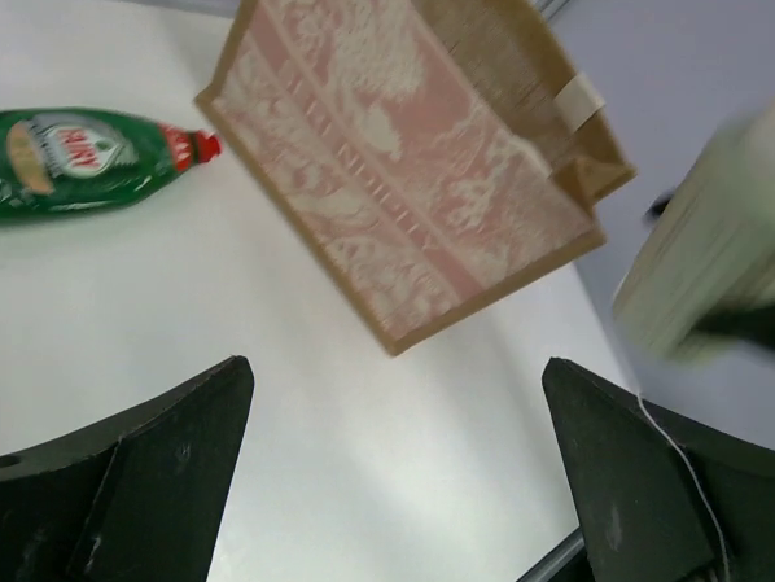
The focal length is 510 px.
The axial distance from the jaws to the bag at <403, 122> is 27.5 cm.
